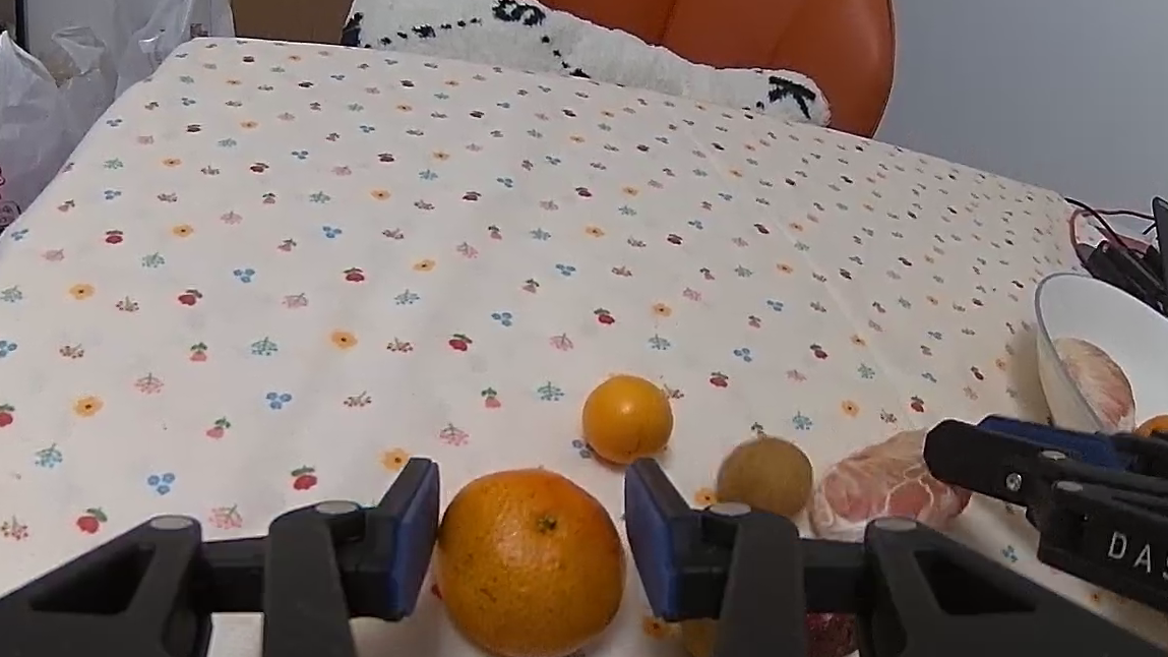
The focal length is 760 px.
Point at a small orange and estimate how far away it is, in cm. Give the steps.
Position in the image: (627, 422)
Edges: (582, 432), (669, 403)
Span in the image = √((669 − 582)² + (432 − 403)²) = 92 px
True span ≈ 2.5 cm
Depth = focal length × true span ÷ span in the image = 760 × 2.5 ÷ 92 = 20.7 cm
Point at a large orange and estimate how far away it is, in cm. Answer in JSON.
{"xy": [532, 555], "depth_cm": 13.9}
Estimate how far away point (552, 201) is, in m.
0.323
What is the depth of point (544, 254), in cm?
28.9
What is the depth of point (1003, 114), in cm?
115.1
